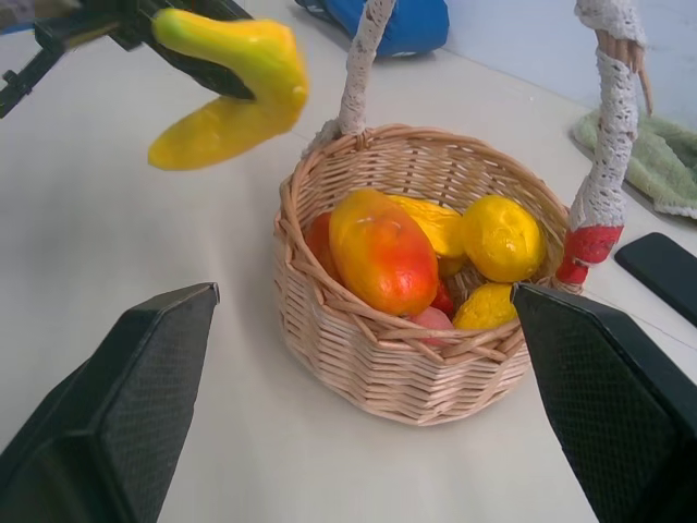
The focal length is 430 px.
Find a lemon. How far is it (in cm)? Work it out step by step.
Location: (502, 239)
Edge pixels: (469, 207), (534, 272)
Size in pixels = sqrt((534 - 469)^2 + (272 - 207)^2) = 92 px
Real size ≈ 6.2 cm
Depth = focal length * real size / size in pixels = 430 * 6.2 / 92 = 29.0 cm
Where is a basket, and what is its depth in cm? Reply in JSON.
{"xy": [368, 354], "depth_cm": 22.3}
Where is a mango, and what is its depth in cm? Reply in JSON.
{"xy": [383, 255], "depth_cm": 23.9}
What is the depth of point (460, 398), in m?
0.244
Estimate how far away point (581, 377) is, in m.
0.073
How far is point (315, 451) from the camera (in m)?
0.256
